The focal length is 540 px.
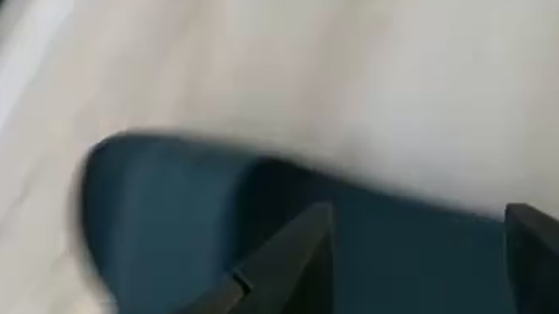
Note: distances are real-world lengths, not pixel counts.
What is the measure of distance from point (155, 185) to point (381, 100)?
97mm

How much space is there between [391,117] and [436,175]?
0.102 ft

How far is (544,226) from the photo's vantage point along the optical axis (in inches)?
3.38

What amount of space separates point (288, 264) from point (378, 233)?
0.114 metres

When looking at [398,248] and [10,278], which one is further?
[10,278]

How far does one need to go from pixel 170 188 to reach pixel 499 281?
0.124m

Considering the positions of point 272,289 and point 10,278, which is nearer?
point 272,289

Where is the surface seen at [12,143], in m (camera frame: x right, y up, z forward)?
(-0.185, 0.010, 0.413)

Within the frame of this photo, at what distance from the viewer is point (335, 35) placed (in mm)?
239

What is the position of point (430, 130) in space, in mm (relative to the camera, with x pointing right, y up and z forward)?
(61, 11, 210)

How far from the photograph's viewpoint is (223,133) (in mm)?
270

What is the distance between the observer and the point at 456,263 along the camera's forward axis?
17.1 cm

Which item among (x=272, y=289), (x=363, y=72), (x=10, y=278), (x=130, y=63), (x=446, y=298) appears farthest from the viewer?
(x=10, y=278)

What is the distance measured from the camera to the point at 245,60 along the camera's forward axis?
0.873 feet

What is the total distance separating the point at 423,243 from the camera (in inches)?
7.01

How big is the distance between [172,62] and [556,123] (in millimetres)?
231

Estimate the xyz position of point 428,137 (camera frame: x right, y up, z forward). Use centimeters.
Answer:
(6.0, 0.8, 21.0)

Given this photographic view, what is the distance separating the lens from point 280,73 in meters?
0.253

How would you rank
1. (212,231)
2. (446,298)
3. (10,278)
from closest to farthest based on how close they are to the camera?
(446,298)
(212,231)
(10,278)

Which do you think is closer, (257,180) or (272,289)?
(272,289)

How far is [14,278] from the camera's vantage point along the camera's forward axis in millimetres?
404

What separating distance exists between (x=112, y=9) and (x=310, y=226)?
0.317 meters

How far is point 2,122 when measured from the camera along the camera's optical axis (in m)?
0.421
